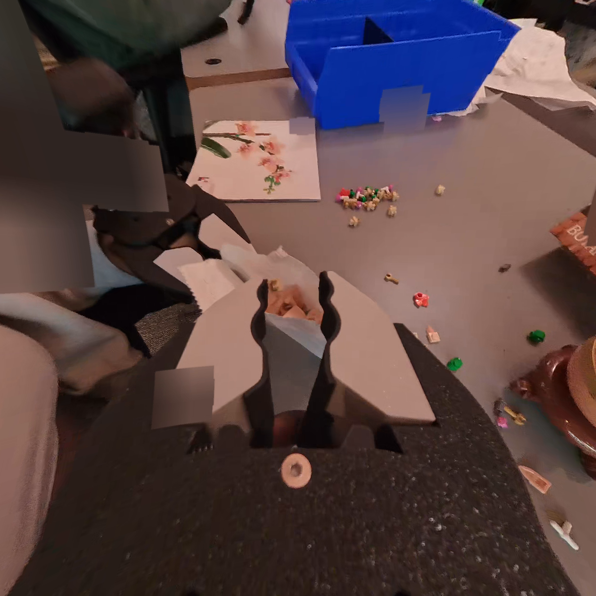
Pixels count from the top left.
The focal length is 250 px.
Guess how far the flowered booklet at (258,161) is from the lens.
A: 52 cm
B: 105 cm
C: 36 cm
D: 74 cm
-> C
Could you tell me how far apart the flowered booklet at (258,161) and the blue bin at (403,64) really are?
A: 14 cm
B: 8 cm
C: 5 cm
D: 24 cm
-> D
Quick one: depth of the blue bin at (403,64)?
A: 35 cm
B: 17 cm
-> A
